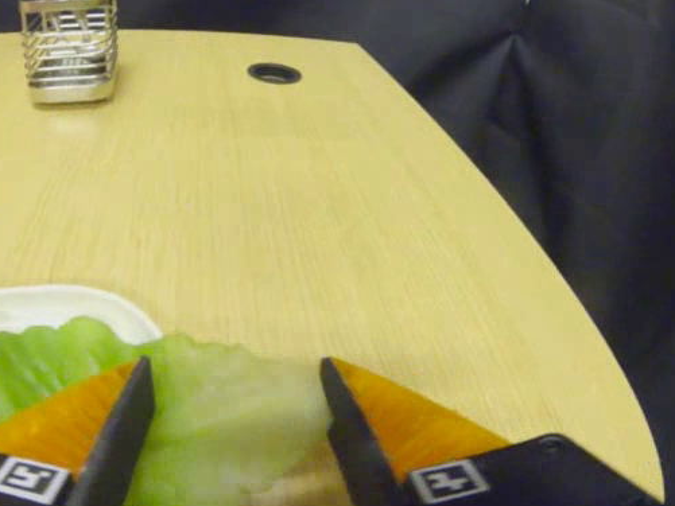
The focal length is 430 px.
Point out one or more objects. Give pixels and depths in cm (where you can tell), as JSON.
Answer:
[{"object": "leafy greens", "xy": [200, 440], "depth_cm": 12.3}, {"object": "wire holder", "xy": [69, 45]}]

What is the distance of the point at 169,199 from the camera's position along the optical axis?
248 millimetres

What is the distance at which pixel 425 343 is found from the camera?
21.5 centimetres

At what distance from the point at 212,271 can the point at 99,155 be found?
14.0cm

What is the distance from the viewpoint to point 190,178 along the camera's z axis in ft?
0.877

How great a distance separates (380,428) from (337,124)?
31.3cm

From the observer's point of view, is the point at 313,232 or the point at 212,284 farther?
the point at 313,232

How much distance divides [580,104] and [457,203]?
47.8 centimetres

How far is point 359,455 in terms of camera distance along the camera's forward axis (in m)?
0.106

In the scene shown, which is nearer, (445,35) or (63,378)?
(63,378)

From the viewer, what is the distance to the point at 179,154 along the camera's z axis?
0.930ft

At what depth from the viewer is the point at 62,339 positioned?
0.475 ft

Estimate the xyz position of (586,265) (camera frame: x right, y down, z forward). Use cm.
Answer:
(42.1, 4.5, 64.0)

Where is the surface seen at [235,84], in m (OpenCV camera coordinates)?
(-0.097, -0.189, 0.387)

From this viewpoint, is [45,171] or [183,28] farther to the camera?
[183,28]

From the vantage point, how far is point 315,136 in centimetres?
34.1

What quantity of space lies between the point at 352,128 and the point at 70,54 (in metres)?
0.255

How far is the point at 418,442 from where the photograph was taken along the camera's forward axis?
0.102 m
